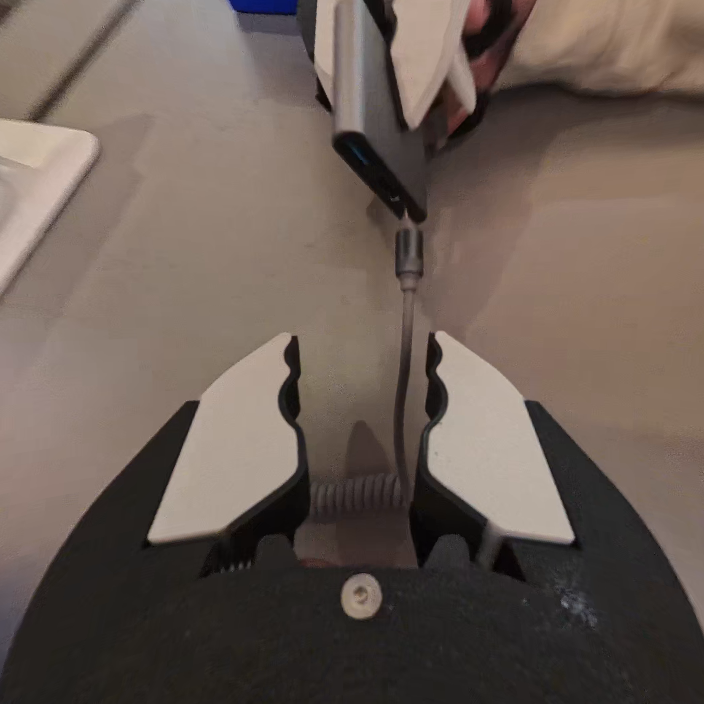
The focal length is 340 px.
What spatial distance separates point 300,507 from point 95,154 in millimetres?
398

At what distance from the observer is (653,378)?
170 millimetres

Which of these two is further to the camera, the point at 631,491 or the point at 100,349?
the point at 100,349

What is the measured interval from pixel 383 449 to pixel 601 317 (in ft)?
0.473

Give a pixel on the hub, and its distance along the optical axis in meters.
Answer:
[374,100], 0.114 meters

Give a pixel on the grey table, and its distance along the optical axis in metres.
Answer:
(181,262), 0.262 metres

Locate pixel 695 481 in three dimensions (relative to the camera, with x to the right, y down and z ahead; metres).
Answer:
(0.162, 0.061, 0.151)

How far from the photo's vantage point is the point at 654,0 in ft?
0.623

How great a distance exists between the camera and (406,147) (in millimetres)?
133

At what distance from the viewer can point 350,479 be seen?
179 mm

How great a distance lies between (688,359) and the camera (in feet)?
0.557

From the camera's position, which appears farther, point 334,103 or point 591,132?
point 591,132

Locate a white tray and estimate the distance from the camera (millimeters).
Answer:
(22, 203), 314 millimeters

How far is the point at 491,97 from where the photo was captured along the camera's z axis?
262mm

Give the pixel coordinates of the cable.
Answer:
(402,385)

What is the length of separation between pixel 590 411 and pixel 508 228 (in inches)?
4.86

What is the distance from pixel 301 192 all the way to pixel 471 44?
14.2 cm

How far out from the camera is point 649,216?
20.3 cm

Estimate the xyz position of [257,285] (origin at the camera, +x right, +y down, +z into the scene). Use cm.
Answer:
(-6.5, -4.6, 24.2)

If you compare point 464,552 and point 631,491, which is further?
point 631,491

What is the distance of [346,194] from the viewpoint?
0.256 metres
